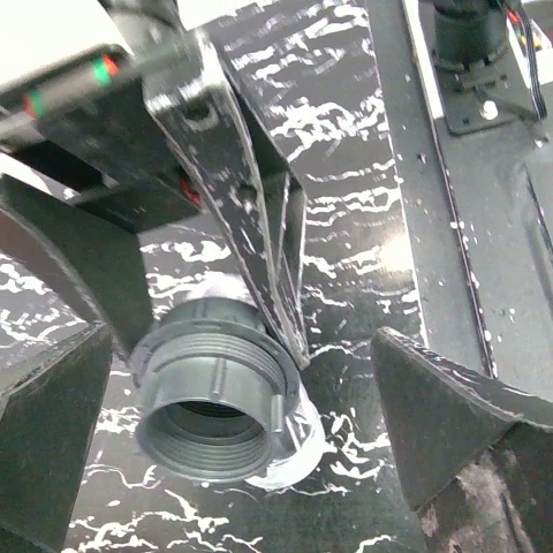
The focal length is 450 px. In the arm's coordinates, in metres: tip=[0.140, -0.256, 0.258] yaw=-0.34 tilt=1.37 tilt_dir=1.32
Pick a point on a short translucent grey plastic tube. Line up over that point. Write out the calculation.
Short translucent grey plastic tube: at (258, 437)
Spot straight below the gripper: (256, 352)
Offset right in the image ≈ -0.009 m
Offset up in the image ≈ -0.025 m
Image right, in the arm's axes = (cos(yaw), sin(yaw)) = (cos(-0.34), sin(-0.34)) = (0.943, -0.333)
Image up, in the arm's axes = (-sin(yaw), cos(yaw)) = (0.333, 0.943)
Move = offset right × image right + offset up × image up = -0.009 × (0.943, -0.333) + (-0.025) × (0.333, 0.943) = (-0.017, -0.021) m
Goal = tip + move = (0.140, -0.256) + (-0.017, -0.021) = (0.123, -0.277) m
Distance to move = √((-0.017)² + (-0.021)²) = 0.027 m
Lined up before the move (within 0.02 m)? 0.027 ≥ 0.02, so no
